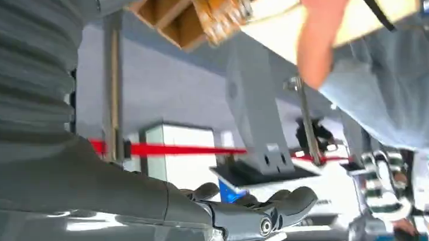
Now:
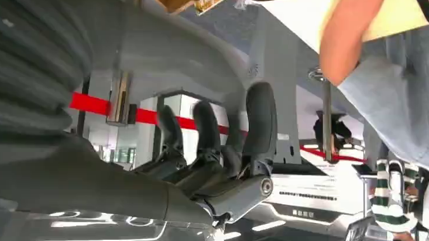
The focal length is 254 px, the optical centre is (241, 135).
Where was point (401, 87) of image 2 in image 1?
[373, 81]
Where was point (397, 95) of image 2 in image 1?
[370, 89]
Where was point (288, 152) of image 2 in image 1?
[280, 160]
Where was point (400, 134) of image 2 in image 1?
[380, 122]
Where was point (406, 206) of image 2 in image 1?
[398, 193]
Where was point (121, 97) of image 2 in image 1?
[115, 135]
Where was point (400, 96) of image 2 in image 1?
[373, 89]
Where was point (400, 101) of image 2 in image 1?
[374, 94]
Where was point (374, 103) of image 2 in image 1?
[352, 99]
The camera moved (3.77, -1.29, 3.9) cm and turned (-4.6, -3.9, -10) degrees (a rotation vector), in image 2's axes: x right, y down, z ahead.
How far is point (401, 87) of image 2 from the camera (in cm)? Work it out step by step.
In image 1: (373, 81)
Lens distortion: small
With the camera's turn undone = (373, 81) rotated by (4.6, 3.9, 10) degrees = (408, 84)
Parallax in x = 408 - 401 = 7 px, too small to triangulate
Depth by eye ≈ 53.1 cm
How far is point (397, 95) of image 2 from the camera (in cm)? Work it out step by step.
In image 1: (370, 89)
Lens distortion: small
With the camera's turn undone = (370, 89) rotated by (4.6, 3.9, 10) degrees = (403, 92)
Parallax in x = 403 - 397 = 6 px, too small to triangulate
Depth by eye ≈ 53.0 cm
